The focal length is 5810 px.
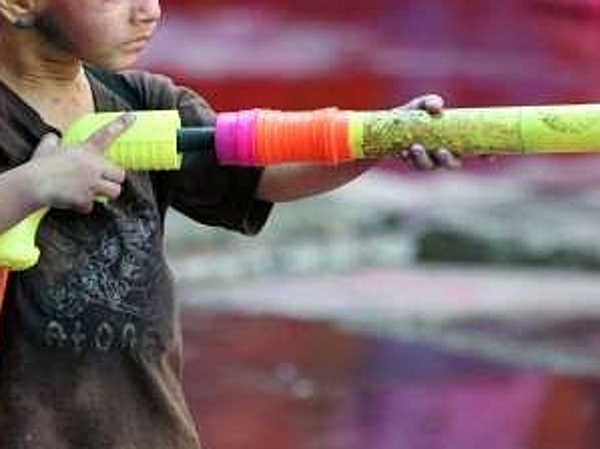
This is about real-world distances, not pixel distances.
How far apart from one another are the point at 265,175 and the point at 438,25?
1145 cm

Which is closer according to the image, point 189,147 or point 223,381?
point 189,147

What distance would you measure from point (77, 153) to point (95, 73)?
562 millimetres

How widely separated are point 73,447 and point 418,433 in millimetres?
3832

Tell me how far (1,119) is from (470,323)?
5238 mm

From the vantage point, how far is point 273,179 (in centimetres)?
655

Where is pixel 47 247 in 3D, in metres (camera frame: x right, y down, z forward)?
(-0.27, 0.02, 6.23)

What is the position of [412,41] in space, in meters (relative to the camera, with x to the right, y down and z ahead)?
(0.34, -0.55, 17.43)

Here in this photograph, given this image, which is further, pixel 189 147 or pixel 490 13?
pixel 490 13

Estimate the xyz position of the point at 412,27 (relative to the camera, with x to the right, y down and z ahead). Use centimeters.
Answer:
(35, -61, 1791)

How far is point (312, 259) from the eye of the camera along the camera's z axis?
12.4 metres

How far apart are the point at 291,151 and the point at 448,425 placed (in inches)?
158

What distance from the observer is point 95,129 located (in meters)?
6.18

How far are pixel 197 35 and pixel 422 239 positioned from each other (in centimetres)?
483

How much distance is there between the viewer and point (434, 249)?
41.3ft

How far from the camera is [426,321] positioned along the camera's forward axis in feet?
37.8

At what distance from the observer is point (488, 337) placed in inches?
445

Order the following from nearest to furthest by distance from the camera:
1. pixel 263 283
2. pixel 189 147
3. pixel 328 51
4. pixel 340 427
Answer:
pixel 189 147
pixel 340 427
pixel 263 283
pixel 328 51

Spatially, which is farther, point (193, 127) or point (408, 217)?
point (408, 217)

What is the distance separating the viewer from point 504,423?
1017 centimetres

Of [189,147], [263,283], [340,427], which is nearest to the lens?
[189,147]

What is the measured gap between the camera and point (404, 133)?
19.9 ft

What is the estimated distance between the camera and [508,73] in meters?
16.4
